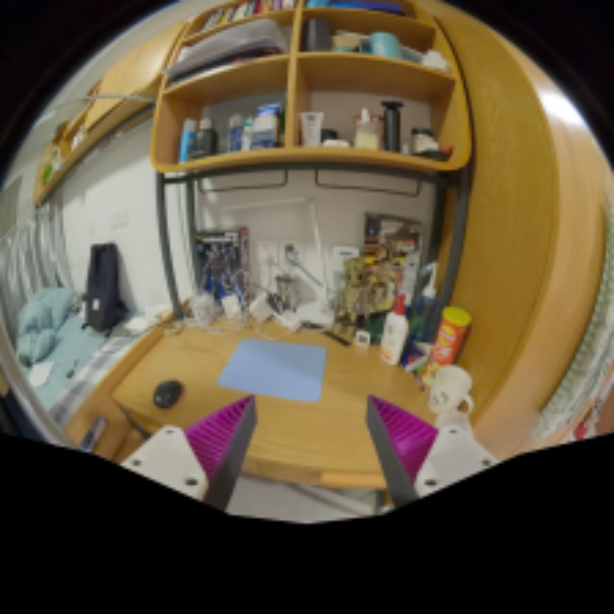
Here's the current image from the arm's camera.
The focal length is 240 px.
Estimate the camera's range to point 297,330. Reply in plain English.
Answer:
Roughly 78.6 centimeters.
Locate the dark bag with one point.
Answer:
105,286
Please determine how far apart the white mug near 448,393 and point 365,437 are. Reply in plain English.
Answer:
They're about 20.0 centimeters apart.
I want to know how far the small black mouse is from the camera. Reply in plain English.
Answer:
It's roughly 48.6 centimeters from the lens.
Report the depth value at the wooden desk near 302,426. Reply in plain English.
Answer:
Looks like 46.8 centimeters.
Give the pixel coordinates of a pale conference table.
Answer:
I don't see any pale conference table in this image.
